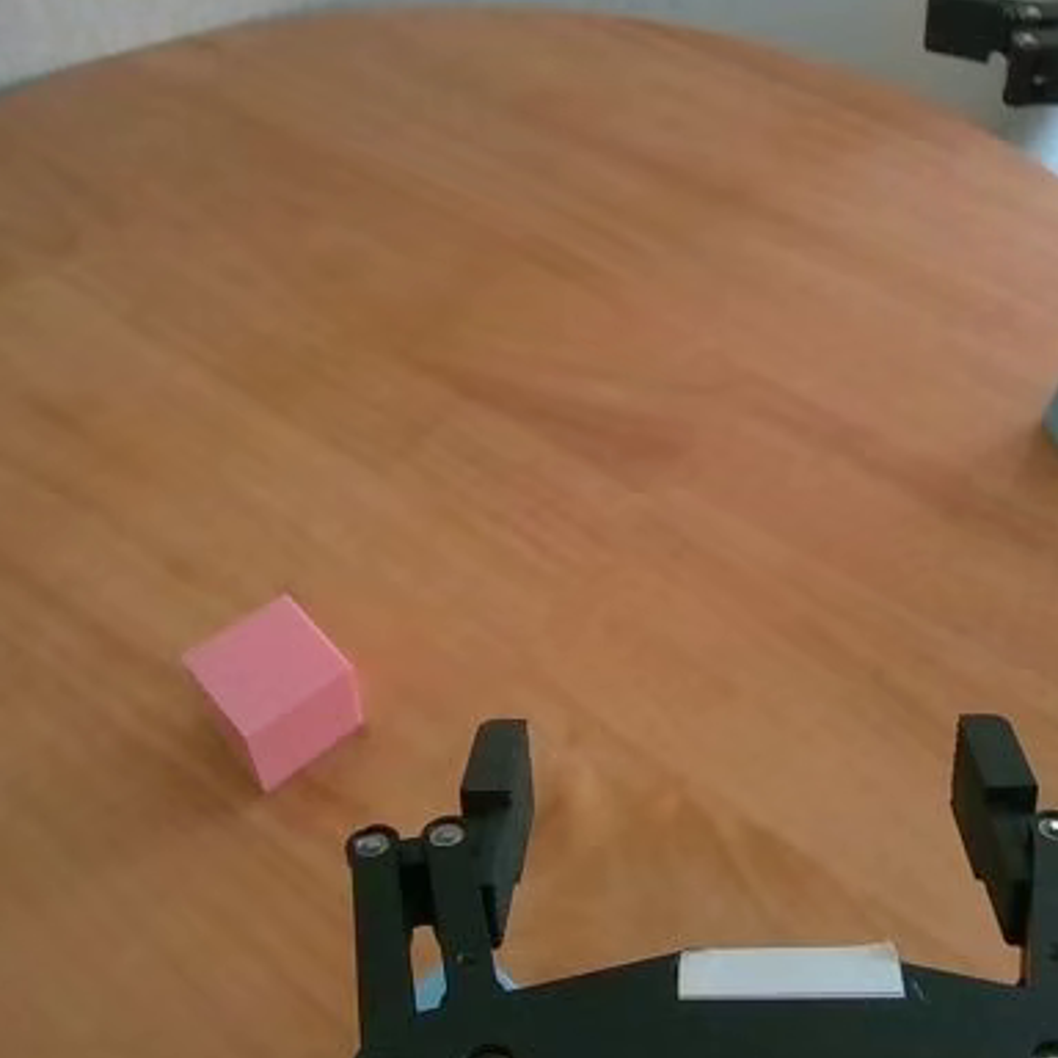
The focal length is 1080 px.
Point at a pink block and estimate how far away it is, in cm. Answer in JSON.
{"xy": [282, 684], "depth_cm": 26.7}
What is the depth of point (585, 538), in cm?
34.5
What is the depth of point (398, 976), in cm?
12.6
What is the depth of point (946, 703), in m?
0.32
